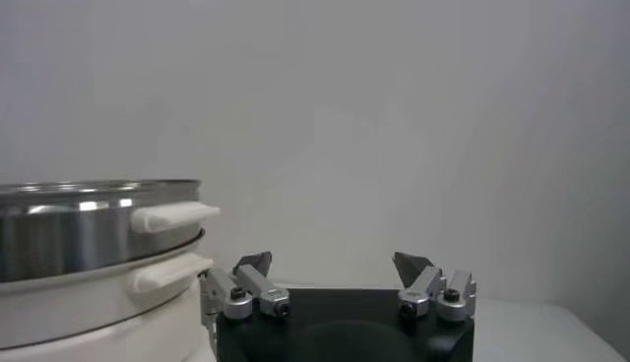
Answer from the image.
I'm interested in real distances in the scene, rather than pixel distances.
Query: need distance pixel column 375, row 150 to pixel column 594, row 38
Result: approx. 37.2 centimetres
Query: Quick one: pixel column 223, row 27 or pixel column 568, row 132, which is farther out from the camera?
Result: pixel column 223, row 27
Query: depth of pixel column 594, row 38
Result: approx. 49.2 centimetres
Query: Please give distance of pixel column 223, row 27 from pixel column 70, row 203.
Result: approx. 50.2 centimetres
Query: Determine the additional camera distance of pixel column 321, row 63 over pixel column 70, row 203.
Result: approx. 32.2 centimetres
